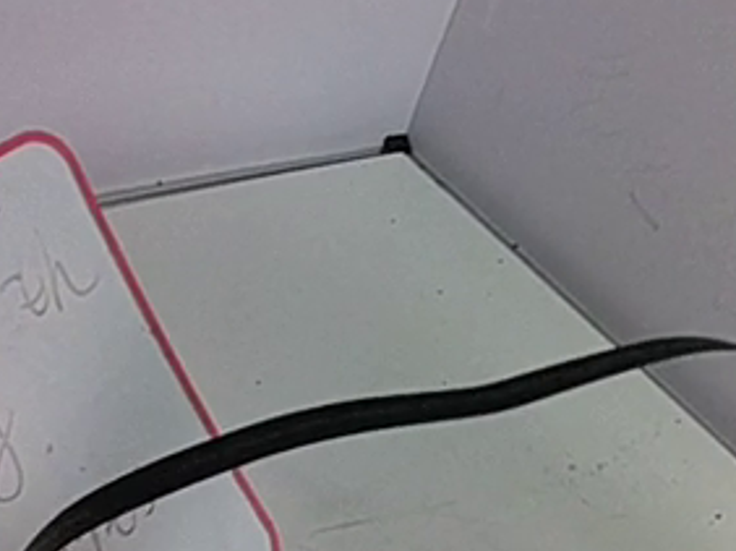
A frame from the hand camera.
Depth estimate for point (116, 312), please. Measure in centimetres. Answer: 43.7
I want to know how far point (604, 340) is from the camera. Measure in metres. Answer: 0.800
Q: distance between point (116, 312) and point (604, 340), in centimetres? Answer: 50.3
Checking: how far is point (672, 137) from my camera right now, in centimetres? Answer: 75.0
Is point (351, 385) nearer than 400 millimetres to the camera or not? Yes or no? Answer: No.
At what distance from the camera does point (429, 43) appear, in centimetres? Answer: 93.5
